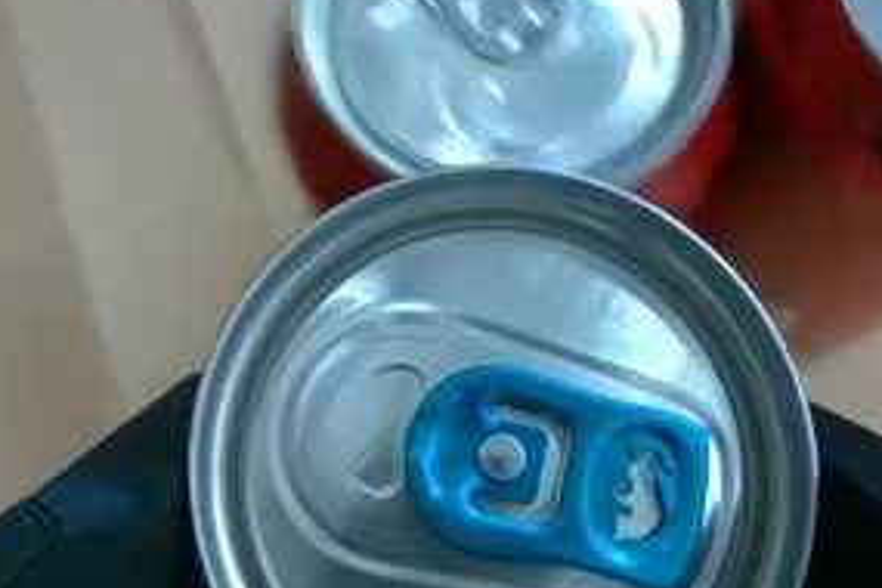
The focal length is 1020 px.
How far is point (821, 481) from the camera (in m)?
0.08
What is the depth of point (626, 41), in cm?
12.6
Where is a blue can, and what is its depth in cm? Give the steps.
Position in the image: (499, 521)
Edge pixels: (193, 485), (815, 485)
Apparent size = 815 − 193 = 622 px
Real size ≈ 5.1 cm
Depth = focal length × real size / apparent size = 1020 × 5.1 / 622 = 8.4 cm
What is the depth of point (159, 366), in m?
0.24
